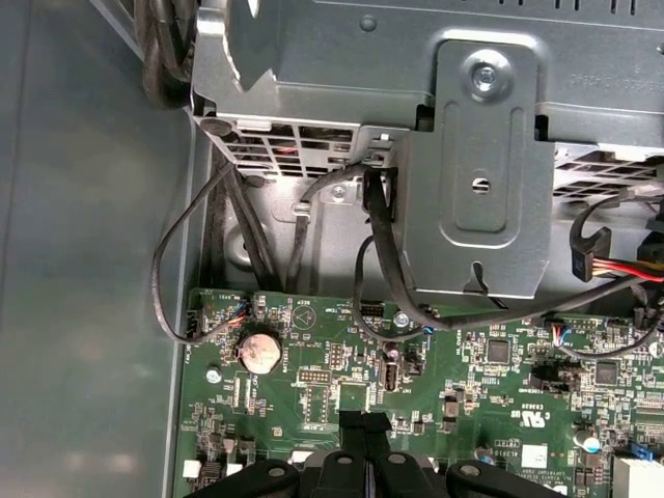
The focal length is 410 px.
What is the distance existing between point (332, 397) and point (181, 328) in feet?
0.278

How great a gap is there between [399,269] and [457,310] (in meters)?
0.091

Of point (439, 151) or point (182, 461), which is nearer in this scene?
point (439, 151)

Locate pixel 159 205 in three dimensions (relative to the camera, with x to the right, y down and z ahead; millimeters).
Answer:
(-74, -21, 176)

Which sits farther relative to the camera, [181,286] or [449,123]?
[181,286]

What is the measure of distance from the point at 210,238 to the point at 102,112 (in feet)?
0.348

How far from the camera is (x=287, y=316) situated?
0.213 meters

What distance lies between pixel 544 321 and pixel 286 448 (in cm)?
14.8

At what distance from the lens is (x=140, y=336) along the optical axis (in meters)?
0.167

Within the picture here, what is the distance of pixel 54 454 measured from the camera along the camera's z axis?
0.115 metres

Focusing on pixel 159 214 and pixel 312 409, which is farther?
pixel 312 409

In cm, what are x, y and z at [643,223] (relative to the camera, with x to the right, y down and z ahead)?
(17.3, -1.7, 22.5)

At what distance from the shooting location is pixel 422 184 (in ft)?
0.438

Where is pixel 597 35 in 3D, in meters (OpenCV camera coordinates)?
(0.089, -0.073, 0.136)

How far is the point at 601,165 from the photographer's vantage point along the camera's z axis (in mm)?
159

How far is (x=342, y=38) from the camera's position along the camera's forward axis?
5.30 inches

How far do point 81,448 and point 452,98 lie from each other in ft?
0.540

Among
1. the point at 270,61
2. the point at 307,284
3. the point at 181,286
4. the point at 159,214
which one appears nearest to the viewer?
the point at 270,61

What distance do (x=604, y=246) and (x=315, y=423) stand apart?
16.0cm

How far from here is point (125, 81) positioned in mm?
140

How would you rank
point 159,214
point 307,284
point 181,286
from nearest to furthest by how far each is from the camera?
point 159,214 → point 181,286 → point 307,284

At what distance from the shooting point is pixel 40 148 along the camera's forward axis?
0.332ft

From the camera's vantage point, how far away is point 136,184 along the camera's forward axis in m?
0.154
